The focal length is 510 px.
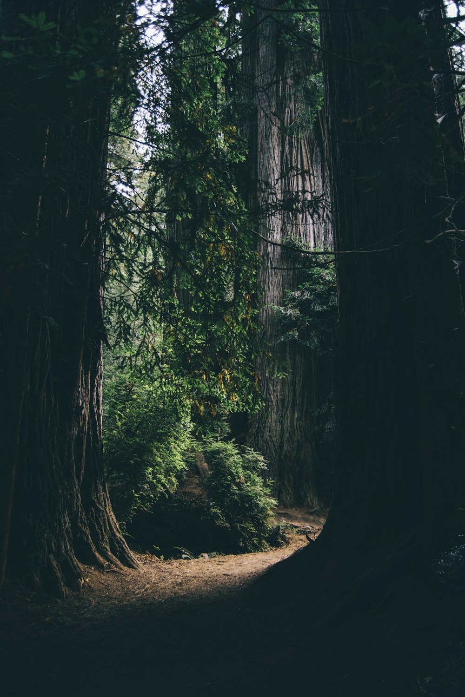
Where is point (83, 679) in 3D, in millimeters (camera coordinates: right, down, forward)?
(-1033, 2286, 3508)

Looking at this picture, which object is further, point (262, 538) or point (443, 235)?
point (262, 538)

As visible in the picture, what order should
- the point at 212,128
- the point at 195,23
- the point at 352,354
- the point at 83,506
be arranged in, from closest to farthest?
the point at 195,23 → the point at 352,354 → the point at 83,506 → the point at 212,128

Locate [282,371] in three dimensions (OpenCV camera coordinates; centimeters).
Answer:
(75, 36, 772)

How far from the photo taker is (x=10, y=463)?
4316mm

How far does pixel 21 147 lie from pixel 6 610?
380cm

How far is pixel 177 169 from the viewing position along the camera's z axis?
5793 millimetres

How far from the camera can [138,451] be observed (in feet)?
25.5

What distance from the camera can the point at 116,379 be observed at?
30.8ft

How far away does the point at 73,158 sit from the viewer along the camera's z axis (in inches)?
167

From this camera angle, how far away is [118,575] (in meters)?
5.59

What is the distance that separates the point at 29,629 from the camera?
4188mm

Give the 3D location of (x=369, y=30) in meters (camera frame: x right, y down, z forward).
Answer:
(0.73, -1.69, 2.70)

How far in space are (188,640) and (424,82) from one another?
419cm

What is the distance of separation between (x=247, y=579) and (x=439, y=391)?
304cm

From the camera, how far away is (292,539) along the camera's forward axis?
28.6 feet

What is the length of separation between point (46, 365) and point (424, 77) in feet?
13.4

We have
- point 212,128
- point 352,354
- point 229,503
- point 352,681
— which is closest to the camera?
point 352,681

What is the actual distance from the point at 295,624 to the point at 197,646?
793 mm

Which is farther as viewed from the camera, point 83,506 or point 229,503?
point 229,503

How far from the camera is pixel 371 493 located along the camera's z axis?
4312 mm

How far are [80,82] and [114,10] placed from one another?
278cm

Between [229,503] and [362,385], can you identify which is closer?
[362,385]
